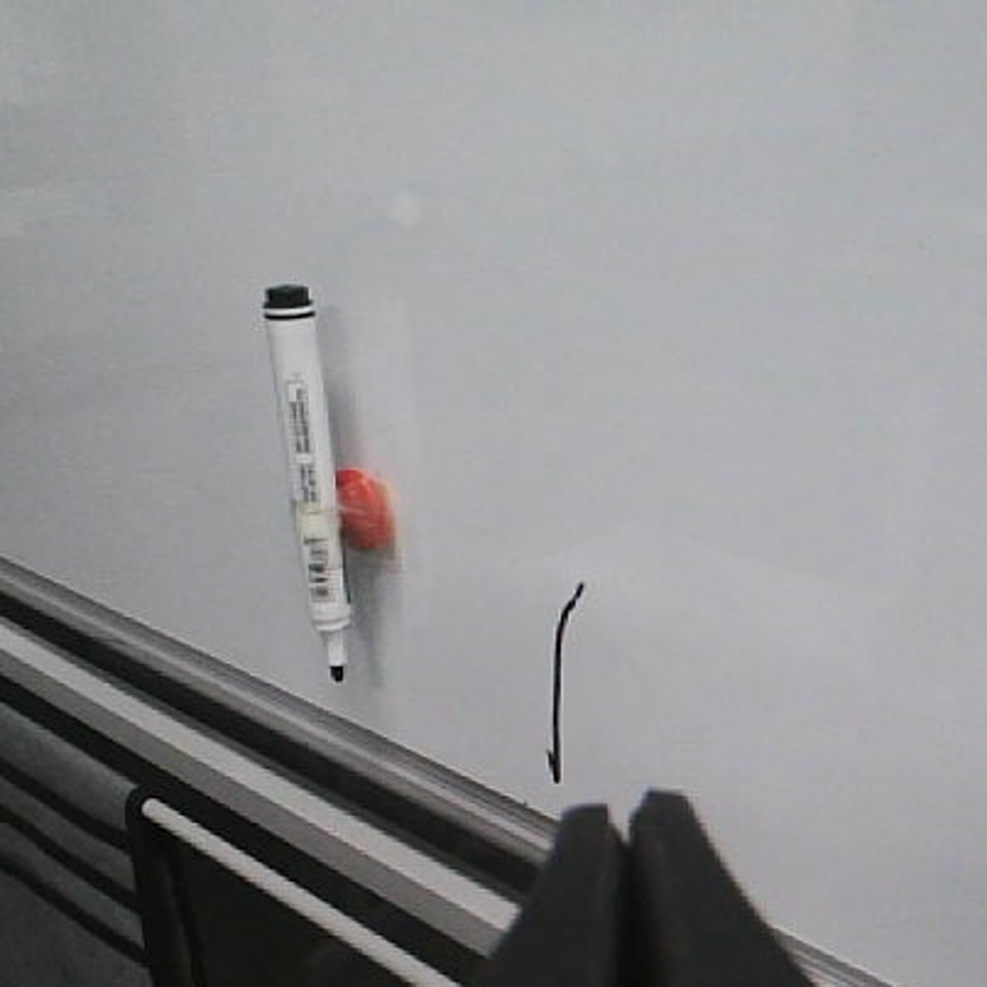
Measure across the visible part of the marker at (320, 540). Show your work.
Physical size ≈ 14.0 cm
Opposite edges: (284, 284), (341, 679)
Apparent size = sqrt((341 - 284)^2 + (679 - 284)^2) = 399 px
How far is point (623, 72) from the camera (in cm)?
29.6
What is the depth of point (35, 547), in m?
0.59
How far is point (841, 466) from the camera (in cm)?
29.4
